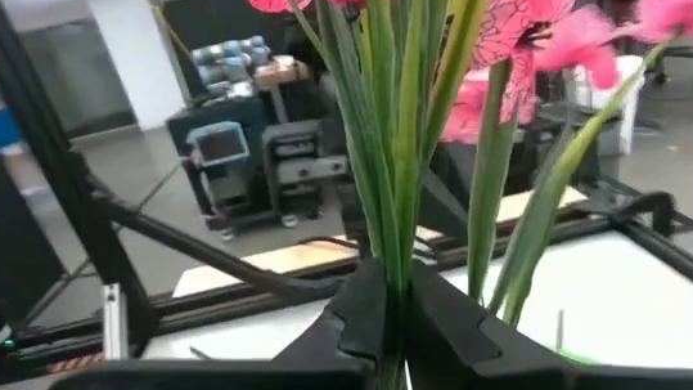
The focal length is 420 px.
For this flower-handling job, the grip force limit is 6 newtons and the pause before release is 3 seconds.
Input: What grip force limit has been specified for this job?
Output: The specified grip force limit is 6 newtons.
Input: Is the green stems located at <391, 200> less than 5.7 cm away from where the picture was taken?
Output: no
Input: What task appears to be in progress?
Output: The gripper appears to be holding a bunch of flowers by the stems, possibly to move or arrange them.
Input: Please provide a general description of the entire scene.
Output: A dark gripper holds long green stems and leaves with pink flowers at the top of the view. Behind them are a white work surface and a black frame. Further back, a blurred indoor space with a grey floor contains assorted equipment, including a wheeled unit.
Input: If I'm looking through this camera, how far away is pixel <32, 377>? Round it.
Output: About 60 cm from the camera.
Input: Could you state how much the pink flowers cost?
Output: The price of the pink flowers cannot be determined from the photo.
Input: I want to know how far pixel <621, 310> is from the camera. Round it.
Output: The camera is 47 cm from pixel <621, 310>.
